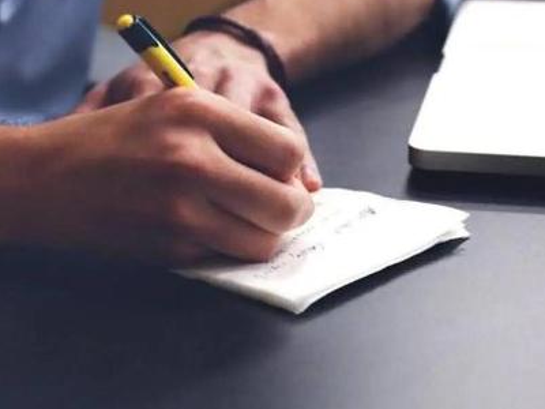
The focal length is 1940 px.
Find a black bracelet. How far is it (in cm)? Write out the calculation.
Location: (244, 40)
Opposite edges: (199, 17), (286, 75)
Apparent size = sqrt((286 - 199)^2 + (75 - 17)^2) = 105 px
Physical size ≈ 6.6 cm
Depth = focal length * physical size / apparent size = 1940 * 6.6 / 105 = 121.9 cm
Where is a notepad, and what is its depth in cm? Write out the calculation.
Location: (338, 248)
Opposite edges: (180, 273), (466, 213)
Apparent size = sqrt((466 - 180)^2 + (273 - 213)^2) = 292 px
Physical size ≈ 14.3 cm
Depth = focal length * physical size / apparent size = 1940 * 14.3 / 292 = 95.0 cm
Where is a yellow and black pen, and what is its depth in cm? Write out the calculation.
Location: (154, 52)
Opposite edges: (120, 17), (188, 86)
Apparent size = sqrt((188 - 120)^2 + (86 - 17)^2) = 97 px
Physical size ≈ 5.0 cm
Depth = focal length * physical size / apparent size = 1940 * 5.0 / 97 = 100.0 cm
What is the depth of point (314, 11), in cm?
127.3
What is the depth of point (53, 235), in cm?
96.2
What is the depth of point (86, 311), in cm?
91.6
